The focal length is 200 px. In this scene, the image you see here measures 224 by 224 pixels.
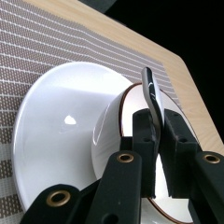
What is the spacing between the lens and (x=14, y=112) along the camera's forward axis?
0.161m

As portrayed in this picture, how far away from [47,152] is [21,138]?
0.089 ft

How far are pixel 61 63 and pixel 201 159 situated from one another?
186 millimetres

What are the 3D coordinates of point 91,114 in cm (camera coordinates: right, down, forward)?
(-1.9, 0.2, 20.8)

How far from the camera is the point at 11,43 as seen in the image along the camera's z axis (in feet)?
0.615

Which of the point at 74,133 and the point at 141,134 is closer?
the point at 141,134

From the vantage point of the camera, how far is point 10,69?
176 mm

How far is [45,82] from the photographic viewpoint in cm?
17.2

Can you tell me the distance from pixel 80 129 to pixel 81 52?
105mm

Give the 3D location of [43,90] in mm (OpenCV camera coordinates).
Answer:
(-54, -17, 170)

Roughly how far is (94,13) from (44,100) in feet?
0.675

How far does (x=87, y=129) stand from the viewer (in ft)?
0.641

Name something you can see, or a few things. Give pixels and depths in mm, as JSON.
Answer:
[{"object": "white spoon", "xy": [152, 96], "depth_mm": 96}]

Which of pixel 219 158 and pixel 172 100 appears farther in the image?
pixel 172 100

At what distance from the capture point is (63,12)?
26.0cm

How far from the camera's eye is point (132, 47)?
355 mm

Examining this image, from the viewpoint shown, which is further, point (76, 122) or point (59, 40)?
point (59, 40)

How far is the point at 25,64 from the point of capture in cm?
18.8
